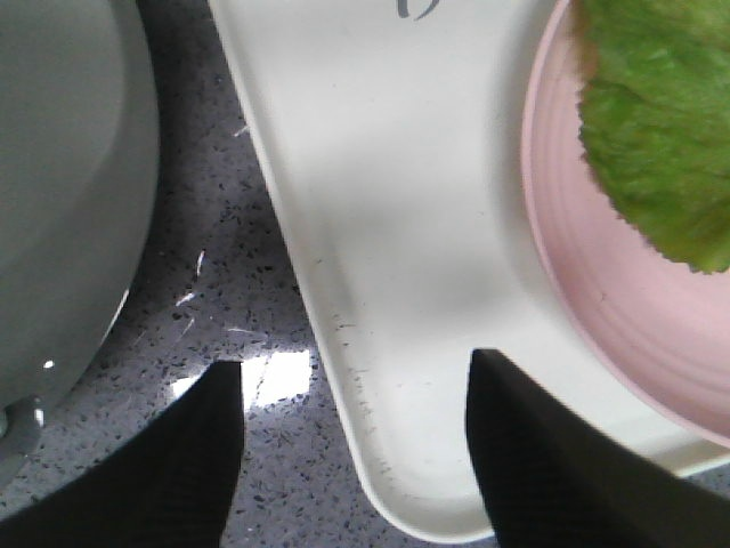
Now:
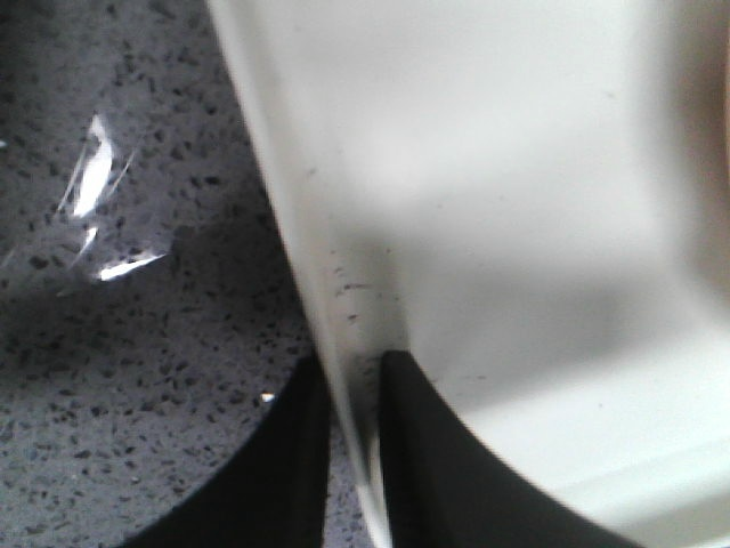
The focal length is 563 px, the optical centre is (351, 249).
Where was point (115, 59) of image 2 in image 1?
[222, 209]
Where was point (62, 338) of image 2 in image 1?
[185, 360]
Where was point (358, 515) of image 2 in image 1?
[358, 480]
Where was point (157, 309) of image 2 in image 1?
[238, 342]
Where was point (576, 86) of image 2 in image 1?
[463, 210]
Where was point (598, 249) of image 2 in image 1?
[488, 301]
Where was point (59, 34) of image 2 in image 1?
[196, 198]
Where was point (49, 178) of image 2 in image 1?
[185, 270]
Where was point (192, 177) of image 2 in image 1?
[258, 267]
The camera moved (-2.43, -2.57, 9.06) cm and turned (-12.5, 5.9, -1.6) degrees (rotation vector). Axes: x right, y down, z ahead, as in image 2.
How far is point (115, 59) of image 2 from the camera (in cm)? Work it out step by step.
In image 1: (222, 209)
Lens distortion: small
With the camera's turn undone = (222, 209) rotated by (12.5, -5.9, 1.6) degrees = (155, 73)
Parallax in x = 155 - 115 = 40 px
Pixels from centre = 155 - 351 = -196 px
Depth = (focal length * move right - pixels from centre * move ahead) / parallax = (563 * (-2.43) - (-196) * 9.06) / 40 = (-1368.09 - (-1775.76)) / 40 = 407.67 / 40 = 10.2 cm
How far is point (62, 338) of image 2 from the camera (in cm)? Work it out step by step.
In image 1: (185, 360)
Lens distortion: small
With the camera's turn undone = (185, 360) rotated by (12.5, -5.9, 1.6) degrees = (122, 232)
Parallax in y = 232 - 338 = -106 px
Pixels from centre = 232 - 249 = -17 px
Depth = (focal length * move down - pixels from centre * move ahead) / parallax = (563 * (-2.57) - (-17) * 9.06) / (-106) = (-1446.91 - (-154.02)) / (-106) = -1292.89 / (-106) = 12.2 cm
